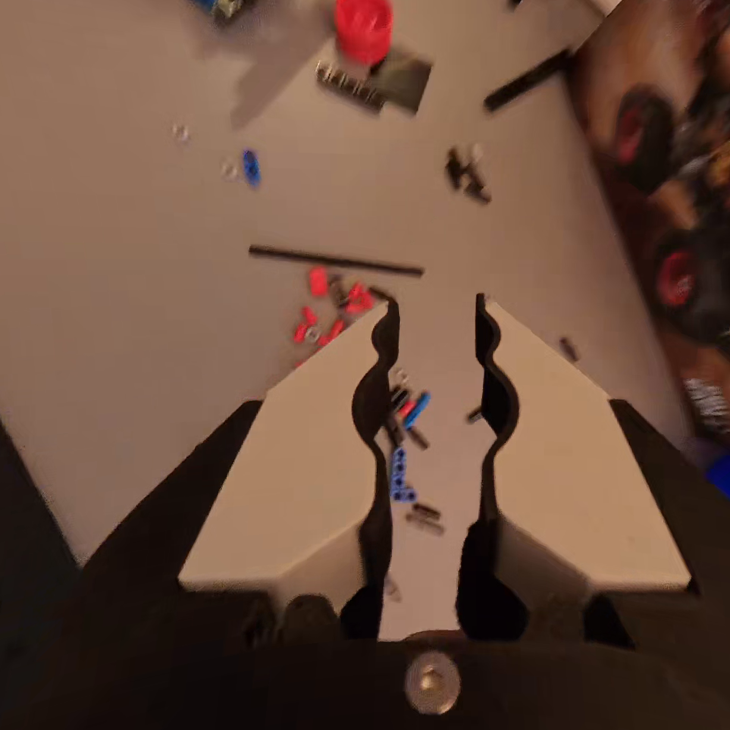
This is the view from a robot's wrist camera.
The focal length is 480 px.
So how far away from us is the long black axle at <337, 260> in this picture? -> 10.7 in
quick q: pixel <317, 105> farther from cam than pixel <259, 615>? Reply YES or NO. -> YES
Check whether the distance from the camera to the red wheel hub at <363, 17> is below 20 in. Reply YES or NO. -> YES
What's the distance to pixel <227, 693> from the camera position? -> 2.0 in
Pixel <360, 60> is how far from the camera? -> 10.7 in
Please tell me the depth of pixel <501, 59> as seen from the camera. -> 11.1 in
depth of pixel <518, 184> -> 11.2 in
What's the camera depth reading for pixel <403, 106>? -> 10.8 in
